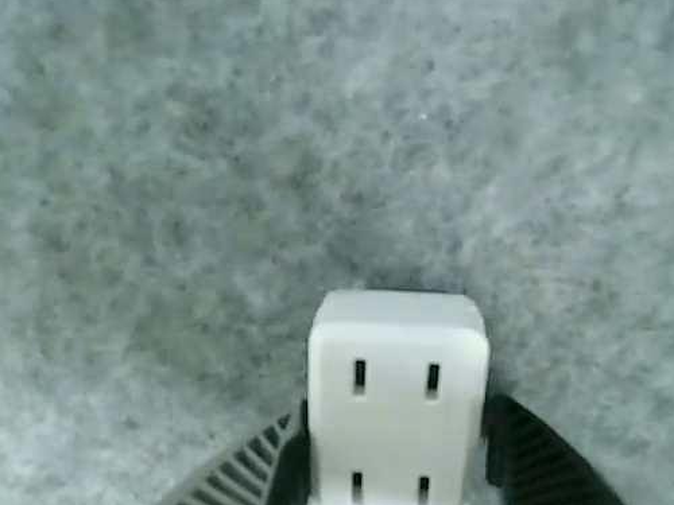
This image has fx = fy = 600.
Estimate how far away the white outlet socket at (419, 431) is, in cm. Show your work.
Actual span ≈ 3.0 cm
Edge pixels: (309, 428), (479, 434)
Span in the image = √((479 - 309)² + (434 - 428)²) = 170 px
Depth = focal length · actual span / span in the image = 600 · 3.0 / 170 = 10.6 cm
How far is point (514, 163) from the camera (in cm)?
10.8
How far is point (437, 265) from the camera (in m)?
0.115
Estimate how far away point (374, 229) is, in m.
0.113
